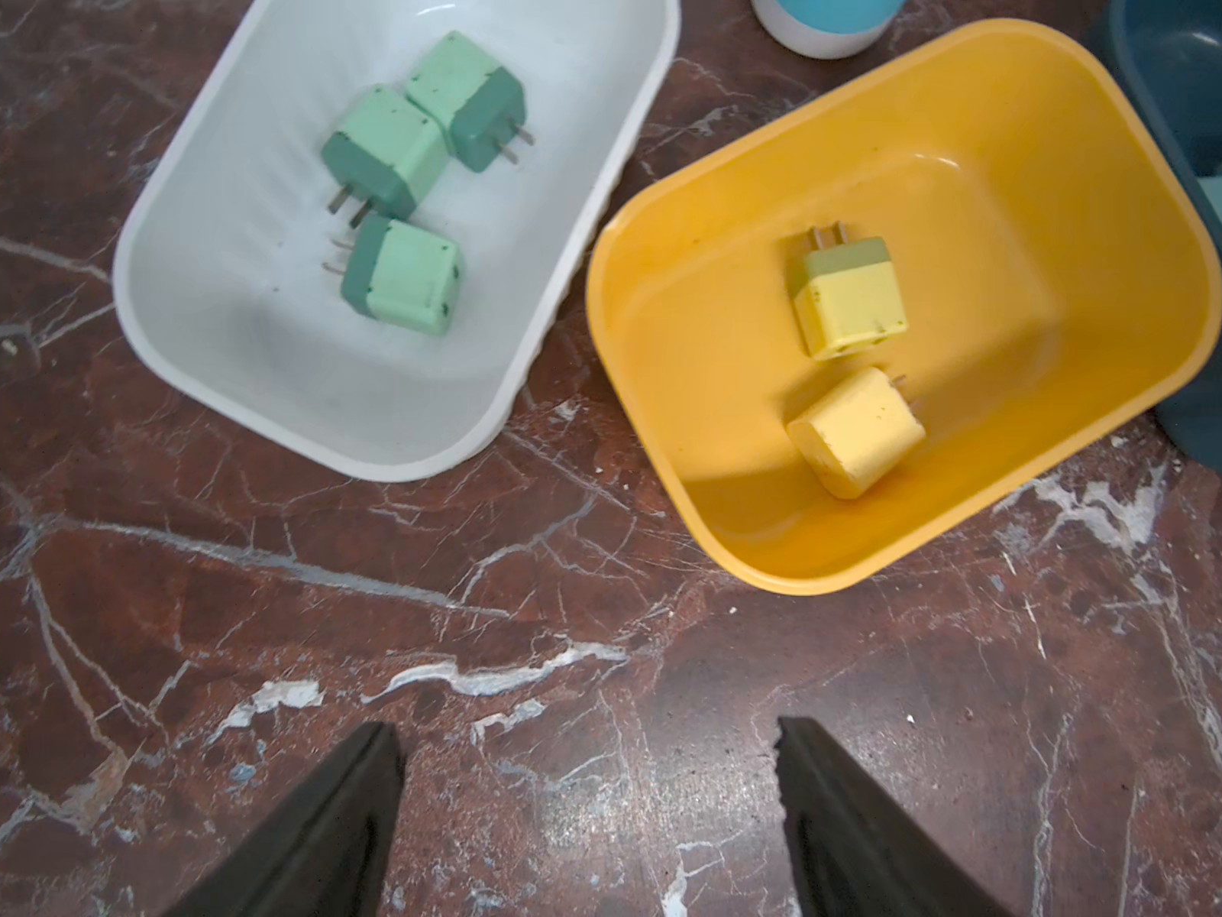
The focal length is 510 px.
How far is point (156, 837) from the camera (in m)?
0.233
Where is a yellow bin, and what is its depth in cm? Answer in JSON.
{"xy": [983, 154], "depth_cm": 26.5}
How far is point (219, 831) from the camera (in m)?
0.234
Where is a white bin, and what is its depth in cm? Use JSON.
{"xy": [387, 403], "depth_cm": 25.5}
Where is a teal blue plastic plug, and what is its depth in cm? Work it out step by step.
Position in the image: (387, 154)
Edges: (354, 196), (420, 111)
Size in pixels = sqrt((420 - 354)^2 + (196 - 111)^2) = 108 px
True size: about 4.9 cm
Depth = focal length * true size / size in pixels = 510 * 4.9 / 108 = 23.1 cm
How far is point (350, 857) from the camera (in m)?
0.079
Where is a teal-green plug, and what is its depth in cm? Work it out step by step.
Position in the image: (463, 87)
Edges: (446, 138), (506, 69)
Size in pixels = sqrt((506 - 446)^2 + (138 - 69)^2) = 91 px
True size: about 4.3 cm
Depth = focal length * true size / size in pixels = 510 * 4.3 / 91 = 24.1 cm
